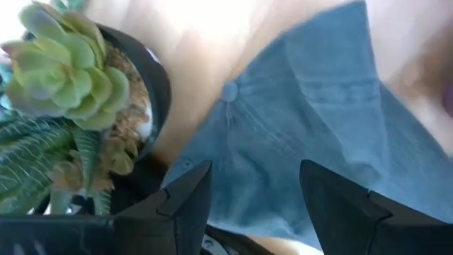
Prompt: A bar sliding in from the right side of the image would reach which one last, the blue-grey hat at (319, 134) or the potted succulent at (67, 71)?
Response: the potted succulent

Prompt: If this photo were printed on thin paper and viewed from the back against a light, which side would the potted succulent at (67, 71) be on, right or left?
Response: right

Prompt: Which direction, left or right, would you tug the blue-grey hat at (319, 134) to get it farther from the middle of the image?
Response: right

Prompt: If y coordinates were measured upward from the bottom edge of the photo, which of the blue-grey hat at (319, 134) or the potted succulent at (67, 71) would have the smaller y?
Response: the blue-grey hat

